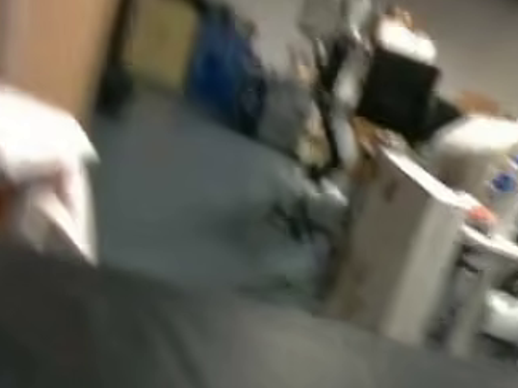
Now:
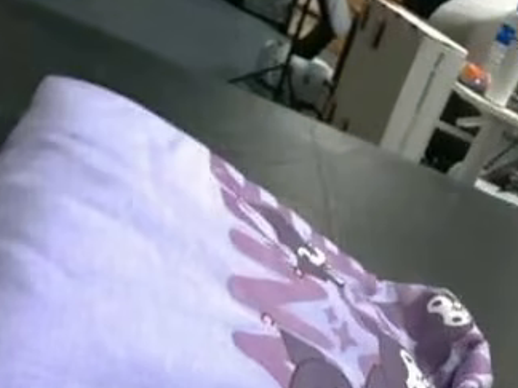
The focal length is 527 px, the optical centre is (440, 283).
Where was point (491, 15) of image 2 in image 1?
[486, 150]
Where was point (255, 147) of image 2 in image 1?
out of view
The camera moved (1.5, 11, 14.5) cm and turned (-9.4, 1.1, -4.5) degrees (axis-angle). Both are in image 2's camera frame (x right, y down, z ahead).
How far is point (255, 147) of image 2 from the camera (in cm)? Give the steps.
Same point in image 1: out of view, so can't triangulate
Estimated depth: about 37.3 cm
